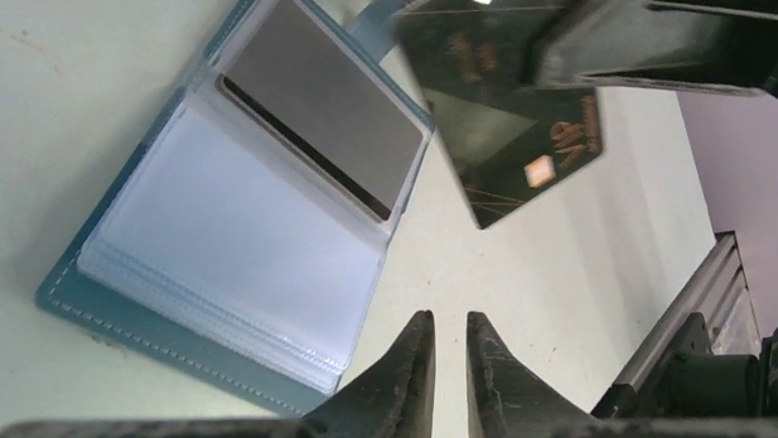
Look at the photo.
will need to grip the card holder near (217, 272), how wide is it 98 millimeters
